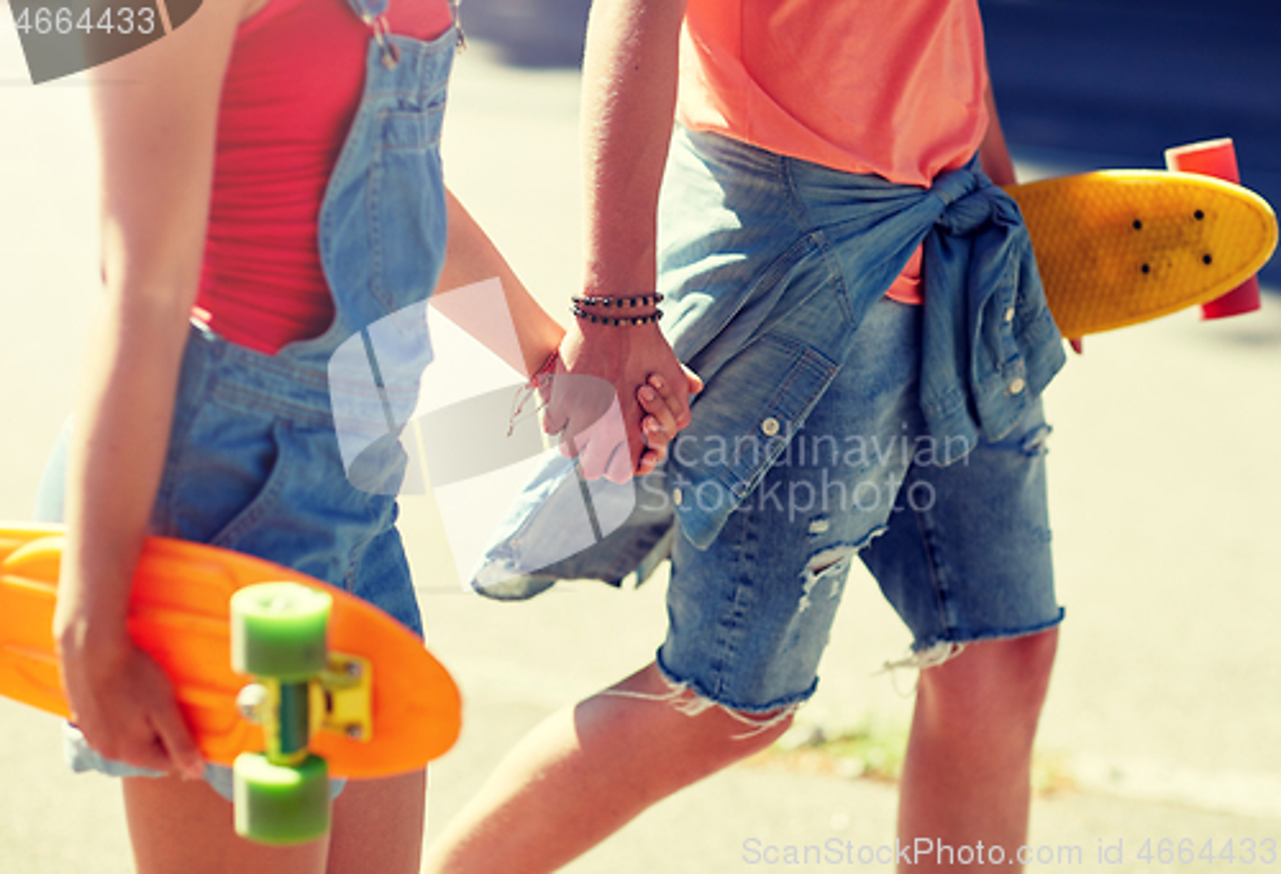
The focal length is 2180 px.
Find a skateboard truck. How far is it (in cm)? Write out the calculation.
Pixel: (290, 708)
Opposite edges: (288, 844), (293, 583)
Size in the image = √((293 - 288)² + (844 - 583)²) = 261 px
Physical size ≈ 18.0 cm
Distance = focal length × physical size / size in the image = 2180 × 18.0 / 261 = 150.3 cm
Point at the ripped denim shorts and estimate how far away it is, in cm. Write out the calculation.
Pixel: (874, 519)
Opposite edges: (659, 667), (1044, 421)
Size in the image = √((1044 - 659)² + (667 - 421)²) = 457 px
Physical size ≈ 43.2 cm
Distance = focal length × physical size / size in the image = 2180 × 43.2 / 457 = 206.1 cm
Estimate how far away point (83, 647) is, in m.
1.502
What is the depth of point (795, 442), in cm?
202.8
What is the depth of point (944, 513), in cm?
219.3
